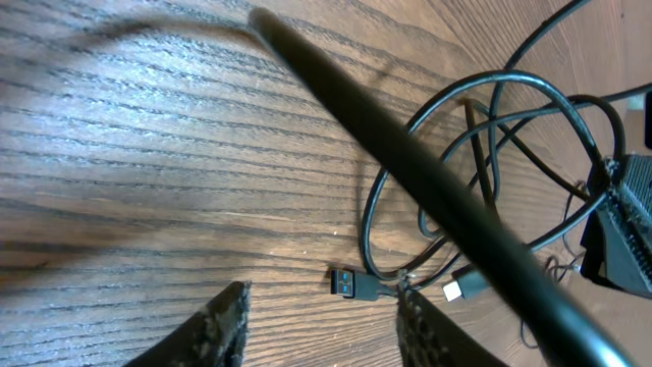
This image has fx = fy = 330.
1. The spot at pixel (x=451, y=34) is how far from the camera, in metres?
roughly 0.19 metres
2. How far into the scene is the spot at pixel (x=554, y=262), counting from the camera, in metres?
roughly 0.60 metres
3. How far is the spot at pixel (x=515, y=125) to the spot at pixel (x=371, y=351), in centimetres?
roughly 22 centimetres
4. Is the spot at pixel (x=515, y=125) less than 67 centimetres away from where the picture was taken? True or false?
true
